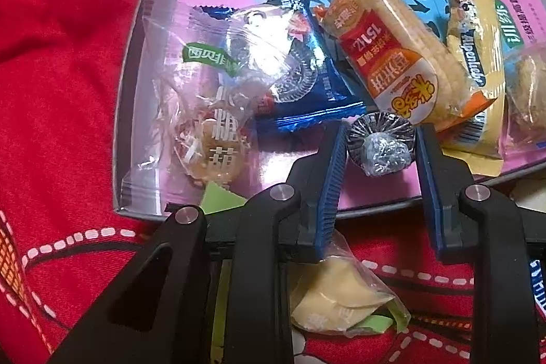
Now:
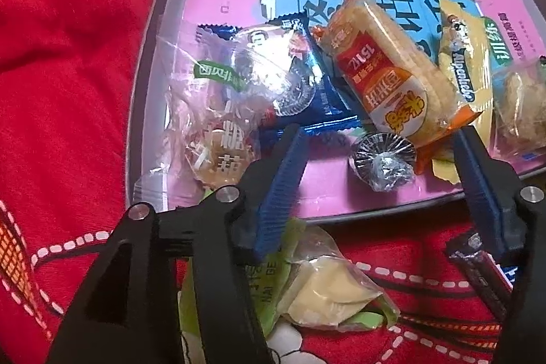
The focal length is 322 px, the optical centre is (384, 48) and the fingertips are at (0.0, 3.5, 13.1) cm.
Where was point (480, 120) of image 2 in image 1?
[492, 107]
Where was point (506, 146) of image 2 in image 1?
[520, 133]
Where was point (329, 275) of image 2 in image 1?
[337, 276]
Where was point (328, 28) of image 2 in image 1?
[331, 8]
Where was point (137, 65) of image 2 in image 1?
[125, 51]
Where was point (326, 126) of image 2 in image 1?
[329, 113]
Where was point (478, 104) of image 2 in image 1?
[489, 89]
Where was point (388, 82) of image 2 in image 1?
[395, 65]
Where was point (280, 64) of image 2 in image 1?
[278, 46]
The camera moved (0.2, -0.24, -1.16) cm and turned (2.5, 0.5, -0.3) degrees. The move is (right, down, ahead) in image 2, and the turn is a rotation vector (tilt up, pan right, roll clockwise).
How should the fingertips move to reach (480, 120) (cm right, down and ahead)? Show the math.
In image 1: (492, 107)
Lens distortion: too large to triangulate
Depth ≈ 16.5 cm
Right of the camera ≈ 5.2 cm
Down from the camera ≈ 3.9 cm
From the fingertips = (right, down, depth) - fingertips = (5.2, 3.9, 16.5) - (0.0, 3.5, 13.1) = (5.2, 0.4, 3.4) cm
Between the fingers? no
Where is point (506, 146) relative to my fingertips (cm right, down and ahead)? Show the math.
In image 1: (520, 133)
Lens distortion: too large to triangulate
Depth ≈ 17.6 cm
Right of the camera ≈ 7.3 cm
Down from the camera ≈ 5.8 cm
From the fingertips = (right, down, depth) - fingertips = (7.3, 5.8, 17.6) - (0.0, 3.5, 13.1) = (7.3, 2.3, 4.5) cm
Between the fingers? no
